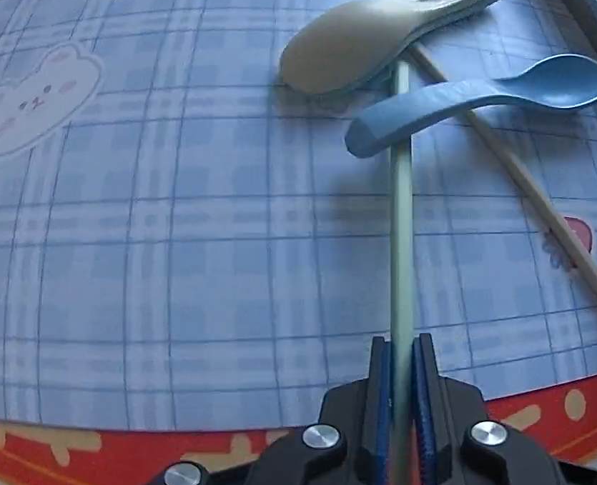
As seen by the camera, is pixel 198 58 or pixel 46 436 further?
pixel 198 58

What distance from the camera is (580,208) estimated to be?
0.169 metres

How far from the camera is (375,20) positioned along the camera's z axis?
16.7 cm

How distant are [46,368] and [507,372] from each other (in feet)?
0.544

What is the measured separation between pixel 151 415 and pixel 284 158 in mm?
103

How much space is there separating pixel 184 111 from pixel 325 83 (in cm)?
5.8

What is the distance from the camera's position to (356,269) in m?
0.153

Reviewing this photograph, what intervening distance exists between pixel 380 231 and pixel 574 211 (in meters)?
0.093

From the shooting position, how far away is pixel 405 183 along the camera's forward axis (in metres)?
0.134

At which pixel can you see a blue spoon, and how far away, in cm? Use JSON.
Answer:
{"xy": [484, 99], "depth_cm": 15.3}

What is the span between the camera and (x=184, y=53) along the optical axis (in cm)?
18.0

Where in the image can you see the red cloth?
[39,471]

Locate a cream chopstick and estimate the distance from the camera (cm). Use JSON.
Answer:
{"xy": [548, 221], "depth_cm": 16.4}

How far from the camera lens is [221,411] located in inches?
5.26

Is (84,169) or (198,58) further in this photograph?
(198,58)

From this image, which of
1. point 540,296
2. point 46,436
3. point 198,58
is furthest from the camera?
point 198,58

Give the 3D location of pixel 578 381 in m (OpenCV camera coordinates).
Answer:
(0.108, 0.056, 0.142)

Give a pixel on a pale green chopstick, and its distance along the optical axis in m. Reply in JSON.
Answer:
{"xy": [401, 213], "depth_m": 0.129}

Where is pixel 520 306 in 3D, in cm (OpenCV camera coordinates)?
(8.4, 2.5, 15.1)

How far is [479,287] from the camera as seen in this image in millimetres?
153

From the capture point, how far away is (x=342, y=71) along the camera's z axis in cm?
16.9

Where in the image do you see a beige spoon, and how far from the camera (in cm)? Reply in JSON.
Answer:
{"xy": [368, 31], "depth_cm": 16.7}
